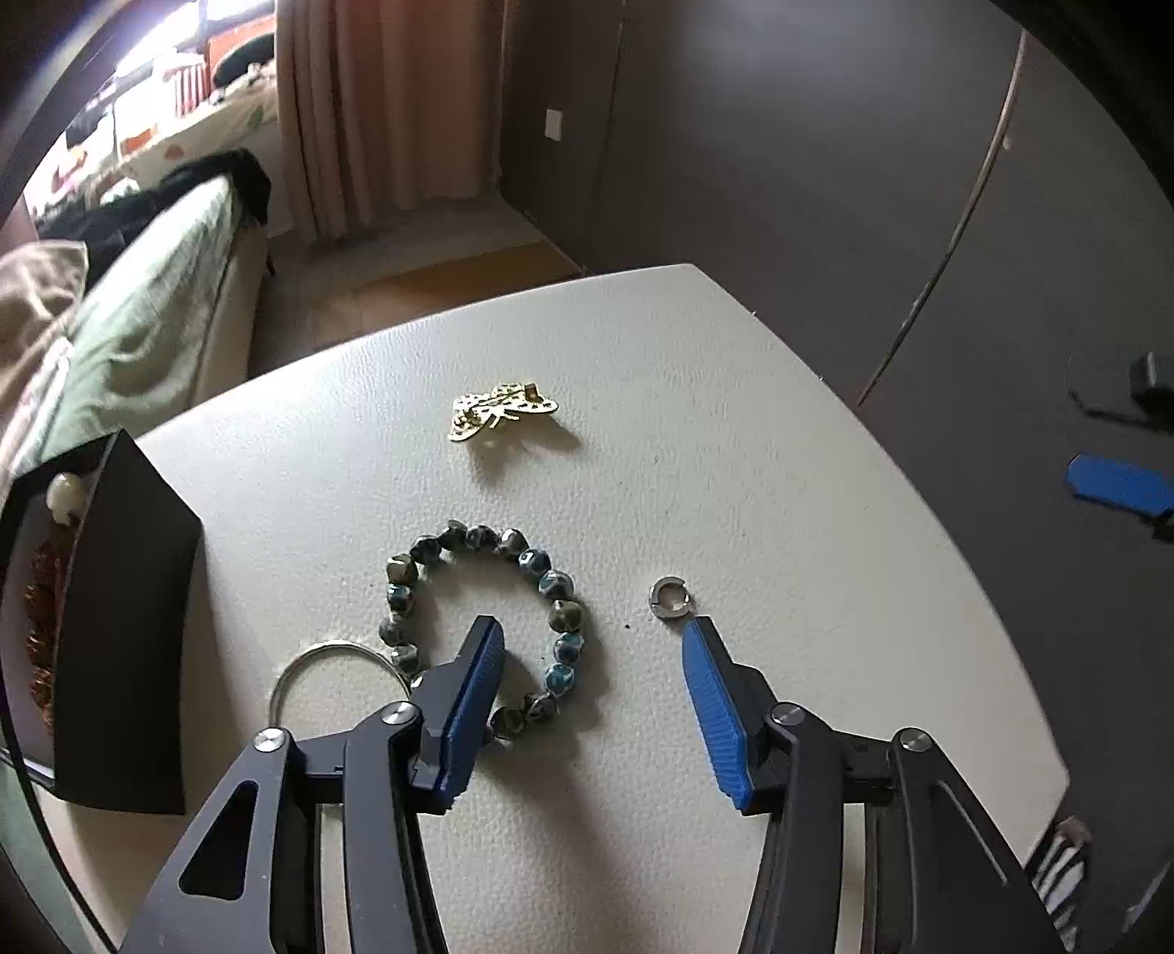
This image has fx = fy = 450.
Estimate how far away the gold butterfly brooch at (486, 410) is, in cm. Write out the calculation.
True span: about 3.5 cm
Edges: (450, 422), (539, 393)
Span in pixels = sqrt((539 - 450)^2 + (422 - 393)^2) = 94 px
Distance = focal length * true span / span in pixels = 450 * 3.5 / 94 = 16.8 cm
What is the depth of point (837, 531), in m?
0.151
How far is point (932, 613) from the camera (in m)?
0.134
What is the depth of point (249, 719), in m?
0.099
